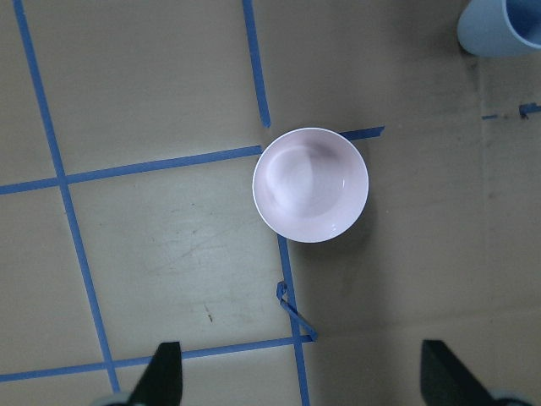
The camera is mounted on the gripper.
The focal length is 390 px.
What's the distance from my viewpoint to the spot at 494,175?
About 17.4 in.
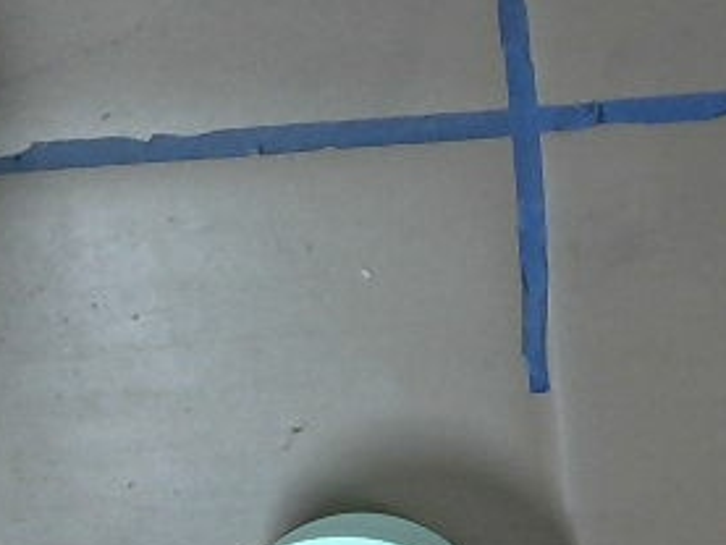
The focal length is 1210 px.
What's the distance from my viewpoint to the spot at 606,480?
About 18.4 in.
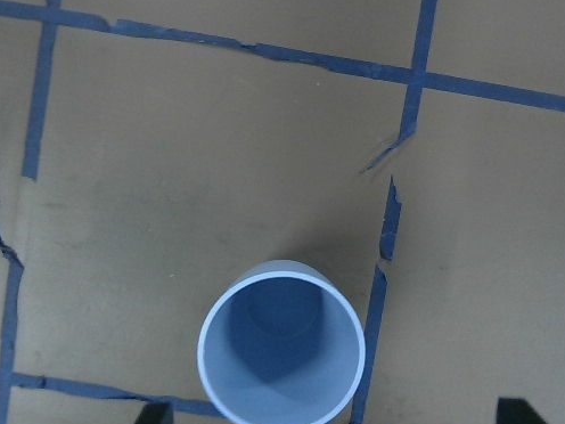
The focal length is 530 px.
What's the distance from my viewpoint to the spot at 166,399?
About 13.8 in.
